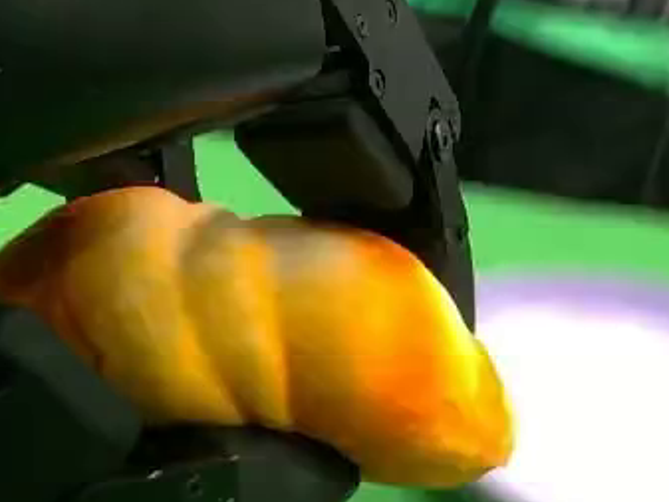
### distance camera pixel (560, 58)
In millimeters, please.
About 959 mm.

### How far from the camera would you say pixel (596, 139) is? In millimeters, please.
It's about 963 mm away.

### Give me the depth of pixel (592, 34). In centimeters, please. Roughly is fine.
104 cm or so.

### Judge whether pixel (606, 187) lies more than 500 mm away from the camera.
Yep

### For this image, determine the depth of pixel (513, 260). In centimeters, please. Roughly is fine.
44 cm.

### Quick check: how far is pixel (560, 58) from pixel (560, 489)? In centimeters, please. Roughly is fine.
That's roughly 82 cm.

